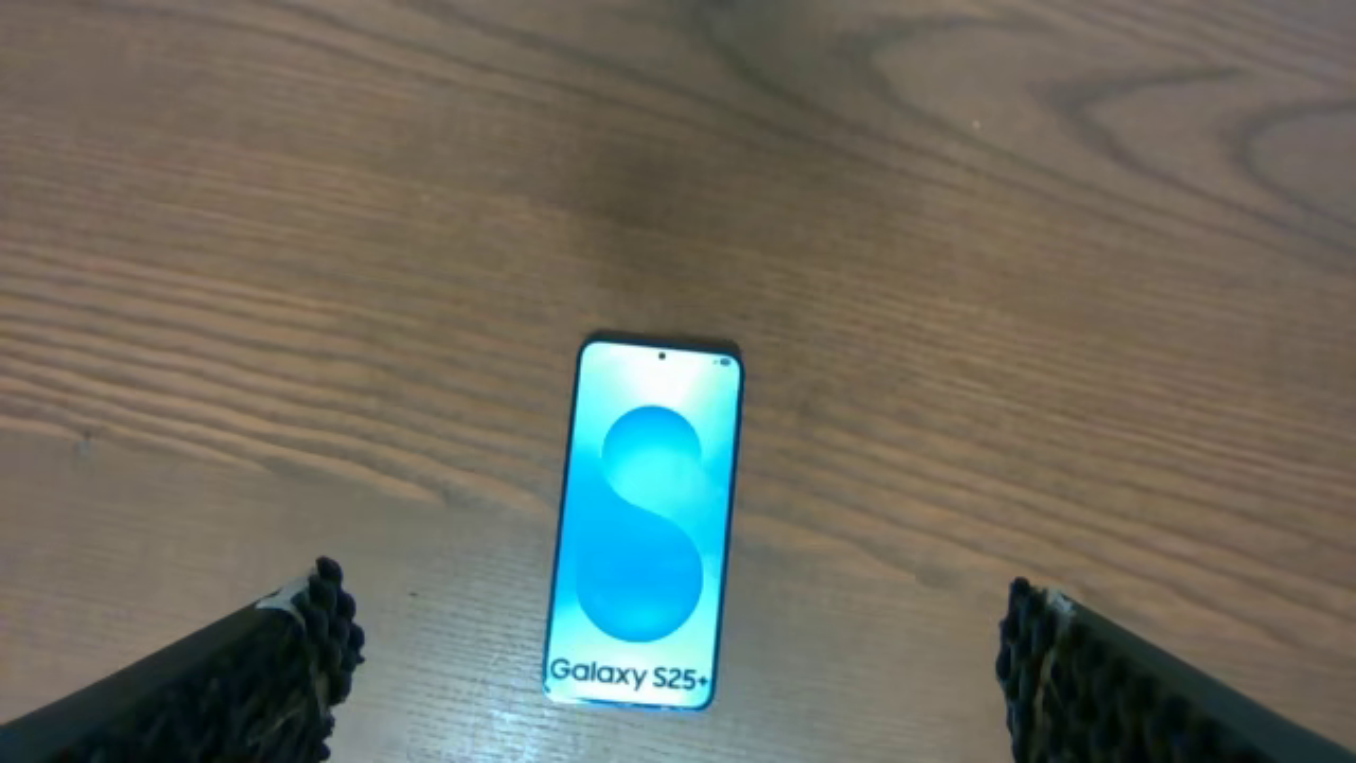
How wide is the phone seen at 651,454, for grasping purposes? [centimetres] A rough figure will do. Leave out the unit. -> 8
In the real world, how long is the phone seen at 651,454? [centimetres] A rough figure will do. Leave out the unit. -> 16
